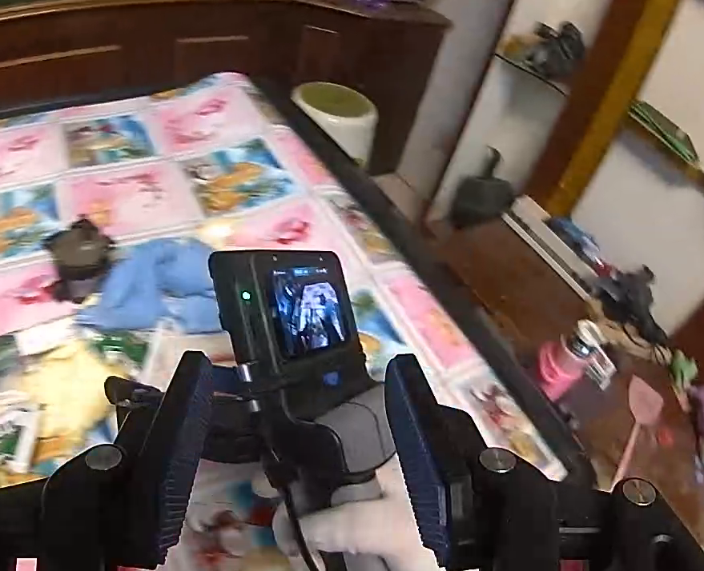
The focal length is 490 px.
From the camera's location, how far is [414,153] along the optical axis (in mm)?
1999

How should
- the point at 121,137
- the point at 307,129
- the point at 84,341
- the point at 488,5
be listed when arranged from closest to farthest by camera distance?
the point at 84,341, the point at 121,137, the point at 307,129, the point at 488,5

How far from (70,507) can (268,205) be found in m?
0.563

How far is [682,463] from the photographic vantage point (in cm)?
99.2

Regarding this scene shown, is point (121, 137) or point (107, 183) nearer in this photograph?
point (107, 183)

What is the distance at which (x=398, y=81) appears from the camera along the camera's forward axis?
1710 mm

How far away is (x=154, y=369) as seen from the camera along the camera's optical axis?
1.261 ft

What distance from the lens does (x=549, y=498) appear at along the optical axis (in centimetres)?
7.1

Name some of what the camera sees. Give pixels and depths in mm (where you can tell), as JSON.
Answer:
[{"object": "cluttered wooden side table", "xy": [608, 335]}, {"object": "wooden headboard cabinet", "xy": [47, 63], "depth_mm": 1079}, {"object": "yellow plush", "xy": [67, 391], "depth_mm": 351}, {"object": "blue fluffy soft toy", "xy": [163, 279], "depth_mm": 419}]

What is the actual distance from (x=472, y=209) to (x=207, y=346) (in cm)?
129.8

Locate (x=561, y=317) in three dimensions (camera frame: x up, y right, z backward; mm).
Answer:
(-92, 576, -1267)

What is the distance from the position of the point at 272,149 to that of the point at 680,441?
1201mm

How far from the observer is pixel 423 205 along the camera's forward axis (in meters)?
1.837

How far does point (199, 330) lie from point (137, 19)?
46.33 inches

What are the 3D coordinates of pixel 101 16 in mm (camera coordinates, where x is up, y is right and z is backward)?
(738, -676, -1081)

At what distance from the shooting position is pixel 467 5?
1.552 meters

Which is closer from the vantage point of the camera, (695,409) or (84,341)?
(84,341)

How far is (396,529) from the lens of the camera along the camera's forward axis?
198 millimetres
